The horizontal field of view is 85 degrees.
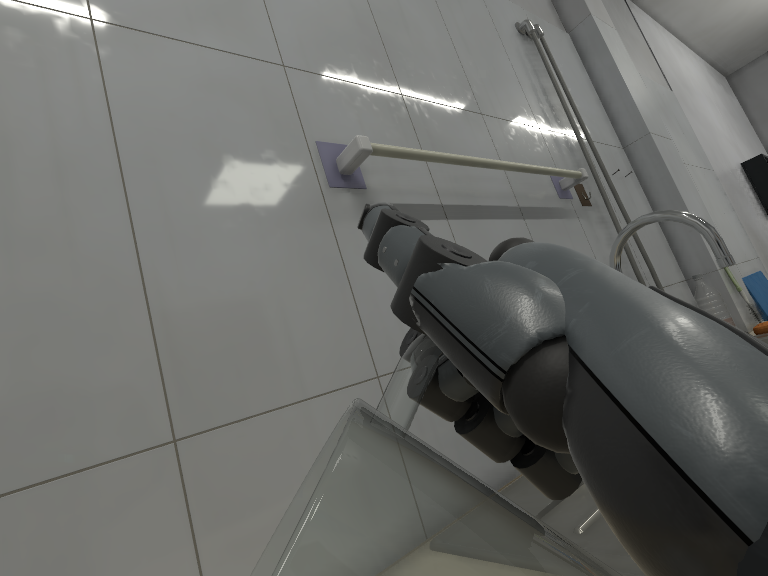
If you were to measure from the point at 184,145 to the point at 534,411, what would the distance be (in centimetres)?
54.9

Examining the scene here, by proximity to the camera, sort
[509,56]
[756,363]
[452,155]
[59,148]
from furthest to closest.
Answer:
[509,56], [452,155], [59,148], [756,363]

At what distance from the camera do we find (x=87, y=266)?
0.410 meters

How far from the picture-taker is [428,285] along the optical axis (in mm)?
108

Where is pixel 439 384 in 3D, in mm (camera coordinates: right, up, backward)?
(17, -29, -127)

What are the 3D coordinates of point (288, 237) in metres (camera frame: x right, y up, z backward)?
(-0.126, 0.067, -0.554)

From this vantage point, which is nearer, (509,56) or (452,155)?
(452,155)

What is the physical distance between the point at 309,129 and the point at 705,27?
12.542 ft

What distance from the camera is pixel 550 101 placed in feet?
4.083

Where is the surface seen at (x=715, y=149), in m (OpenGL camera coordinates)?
(1.938, 0.810, -2.458)

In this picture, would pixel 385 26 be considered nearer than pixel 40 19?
No

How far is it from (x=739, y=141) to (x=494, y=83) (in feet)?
10.310

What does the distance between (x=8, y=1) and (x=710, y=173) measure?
8.865ft

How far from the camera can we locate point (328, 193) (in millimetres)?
621

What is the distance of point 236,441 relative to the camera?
1.418 ft

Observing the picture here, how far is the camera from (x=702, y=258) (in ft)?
4.404

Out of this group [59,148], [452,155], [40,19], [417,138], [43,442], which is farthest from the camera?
[417,138]

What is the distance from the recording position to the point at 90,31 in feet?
1.624

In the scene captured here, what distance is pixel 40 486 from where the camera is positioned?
337 mm

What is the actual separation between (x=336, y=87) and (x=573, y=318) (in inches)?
28.70

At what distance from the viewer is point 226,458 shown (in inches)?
16.59

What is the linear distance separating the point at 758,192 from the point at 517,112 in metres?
2.558

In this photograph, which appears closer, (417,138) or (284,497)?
(284,497)
